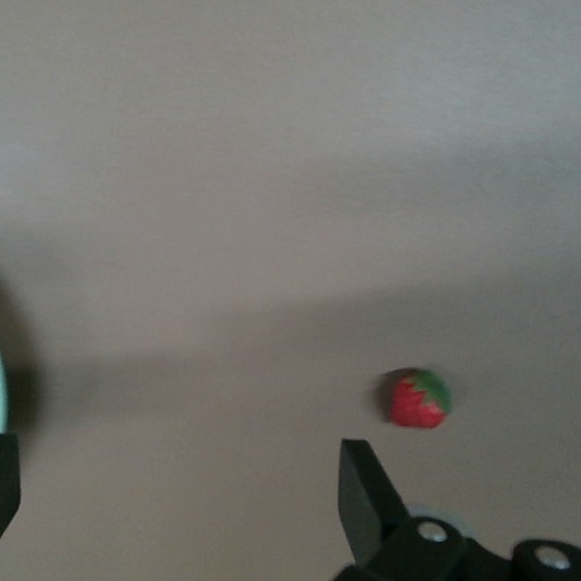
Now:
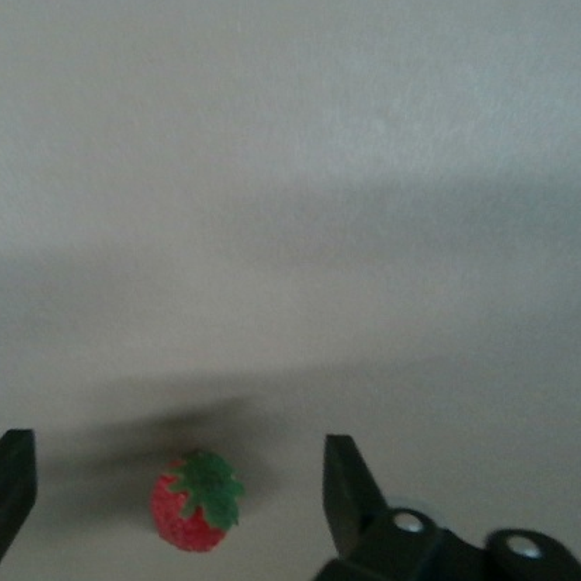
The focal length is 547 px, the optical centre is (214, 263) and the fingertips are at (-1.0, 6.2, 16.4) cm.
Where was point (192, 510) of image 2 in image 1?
[433, 401]
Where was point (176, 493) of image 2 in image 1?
[417, 391]
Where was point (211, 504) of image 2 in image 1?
[440, 398]
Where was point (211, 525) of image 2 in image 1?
[441, 411]
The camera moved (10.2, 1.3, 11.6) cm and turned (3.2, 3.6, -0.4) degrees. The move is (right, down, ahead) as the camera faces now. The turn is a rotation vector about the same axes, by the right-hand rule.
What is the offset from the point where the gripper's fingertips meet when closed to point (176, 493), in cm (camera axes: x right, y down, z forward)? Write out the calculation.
In image 1: (417, 391)
Lens distortion: small
Corrected for the turn = (417, 391) rotated by (-3.2, -3.6, 0.4) degrees = (380, 422)
Shift in x = 380 - 176 = 204 px
Pixels from centre = 380 - 214 = 166 px
Depth = (focal length · move right - pixels from centre · move ahead) / shift = (547 · 10.2 - 166 · 11.6) / 204 = (5579.4 - 1925.6) / 204 = 3653.8 / 204 = 17.9 cm
Right of the camera = (x - centre x) · depth / focal length = (176 - 214) · 17.9 / 547 = -1.2 cm
Down from the camera = (y - centre y) · depth / focal length = (493 - 263) · 17.9 / 547 = 7.5 cm
From the fingertips = (right, down, depth) - fingertips = (-1.2, 7.5, 17.9) - (-1.0, 6.2, 16.4) = (-0.2, 1.3, 1.5) cm
Between the fingers? maybe
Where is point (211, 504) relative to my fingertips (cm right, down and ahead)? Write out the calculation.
In image 1: (440, 398)
Lens distortion: small
Corrected for the turn = (440, 398) rotated by (-3.2, -3.6, 0.4) degrees = (403, 429)
Shift in x = 403 - 211 = 192 px
Pixels from centre = 403 - 214 = 189 px
Depth = (focal length · move right - pixels from centre · move ahead) / shift = (547 · 10.2 - 189 · 11.6) / 192 = (5579.4 - 2192.4) / 192 = 3387 / 192 = 17.6 cm
Right of the camera = (x - centre x) · depth / focal length = (211 - 214) · 17.6 / 547 = -0.1 cm
Down from the camera = (y - centre y) · depth / focal length = (504 - 263) · 17.6 / 547 = 7.8 cm
From the fingertips = (right, down, depth) - fingertips = (-0.1, 7.8, 17.6) - (-1.0, 6.2, 16.4) = (0.9, 1.6, 1.2) cm
Between the fingers? maybe
